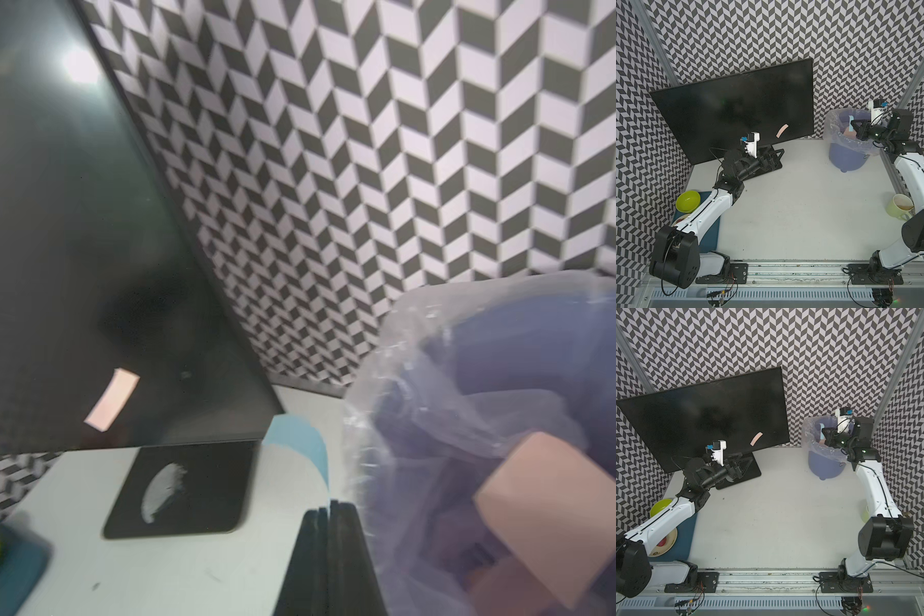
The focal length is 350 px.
<question>What is the depth value of the surface at (476, 130) (cm)? Just the number.</question>
<answer>28.2</answer>
<question>What's the camera's distance to the binned note at (559, 513) (cm)? Just the number.</question>
<answer>21.5</answer>
<question>How much farther away does the surface at (254, 280) sit than the surface at (157, 267) (cm)? Just the number.</question>
<answer>27.6</answer>
<question>what depth is the surface at (318, 154) at
(Unit: cm) Just the number.</question>
<answer>34.8</answer>
<question>Which has more distance from the camera: the surface at (612, 345) or the surface at (238, 295)?</question>
<answer>surface at (238, 295)</answer>
<question>Tell me how far it is between the binned note at (559, 513) and the surface at (476, 130). (Unit: cm) Just the number.</question>
<answer>26.2</answer>
<question>I want to know how far the surface at (144, 173) is from the camera. (Unit: cm) Just the number.</question>
<answer>20.7</answer>
